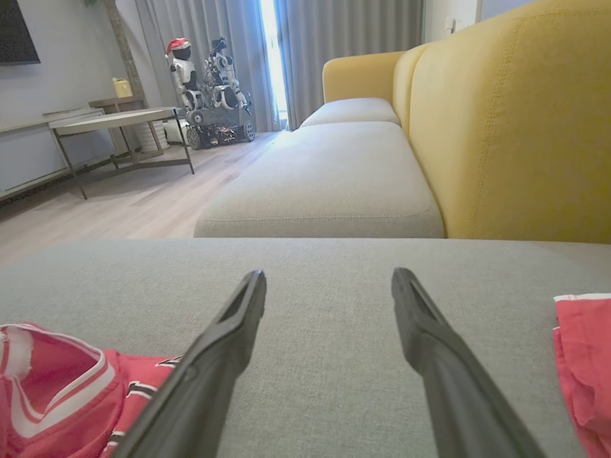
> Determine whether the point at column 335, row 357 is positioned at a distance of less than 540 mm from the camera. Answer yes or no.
yes
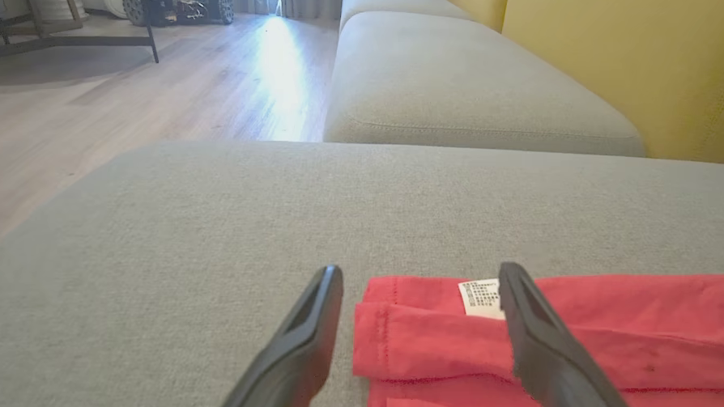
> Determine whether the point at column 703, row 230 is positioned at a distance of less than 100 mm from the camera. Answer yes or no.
no
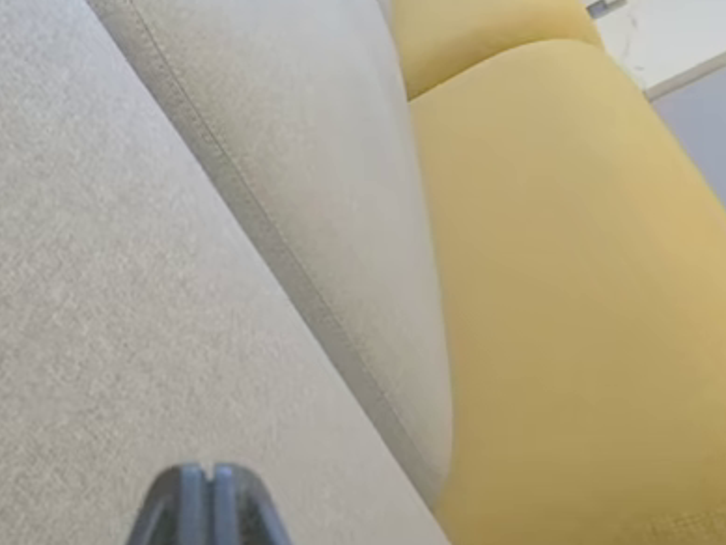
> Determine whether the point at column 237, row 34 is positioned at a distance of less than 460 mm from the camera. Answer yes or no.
no
